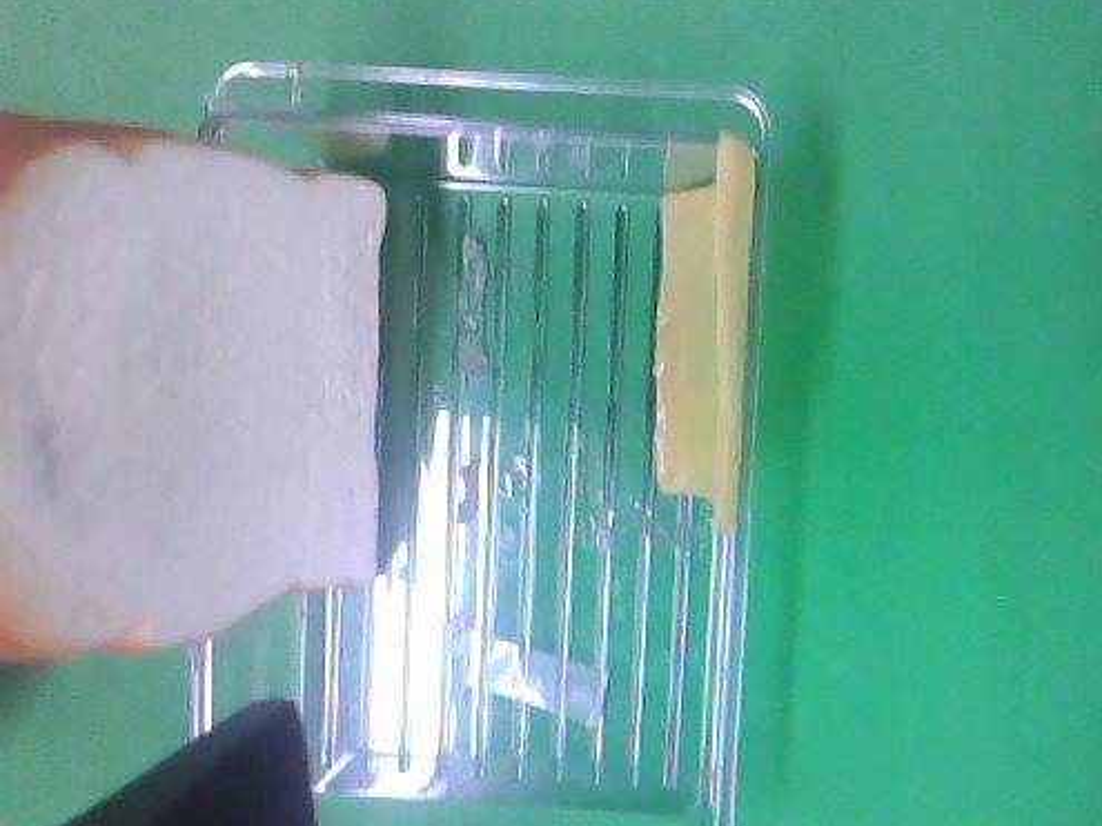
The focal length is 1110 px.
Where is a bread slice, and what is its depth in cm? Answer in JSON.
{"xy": [190, 301], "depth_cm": 22.3}
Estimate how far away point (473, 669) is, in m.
0.318
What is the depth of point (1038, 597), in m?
0.312
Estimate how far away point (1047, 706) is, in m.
0.315
